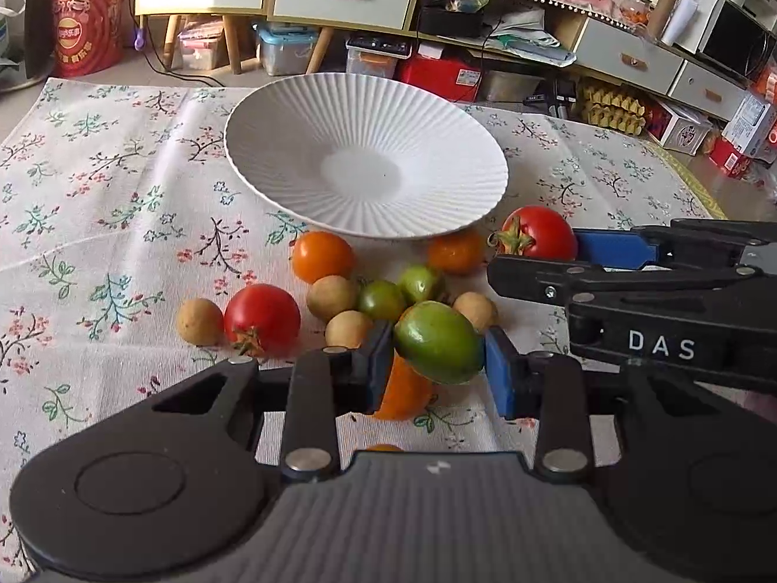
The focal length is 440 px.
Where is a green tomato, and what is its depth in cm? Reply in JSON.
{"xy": [439, 342], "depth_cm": 14.2}
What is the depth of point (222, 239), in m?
0.254
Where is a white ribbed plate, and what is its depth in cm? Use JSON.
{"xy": [275, 160], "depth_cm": 28.7}
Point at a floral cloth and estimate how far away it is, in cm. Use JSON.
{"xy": [101, 208], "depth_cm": 23.5}
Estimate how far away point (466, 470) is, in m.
0.058
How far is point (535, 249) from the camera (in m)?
0.187
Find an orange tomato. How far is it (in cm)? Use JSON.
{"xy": [323, 256], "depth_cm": 23.9}
